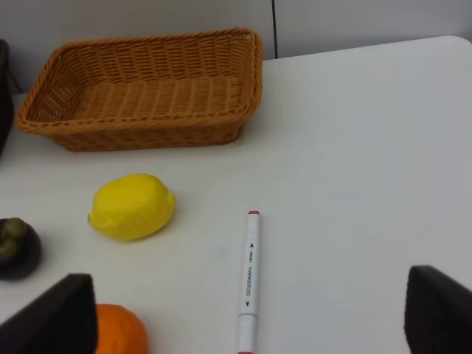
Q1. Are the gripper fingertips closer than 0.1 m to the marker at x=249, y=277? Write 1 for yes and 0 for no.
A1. 0

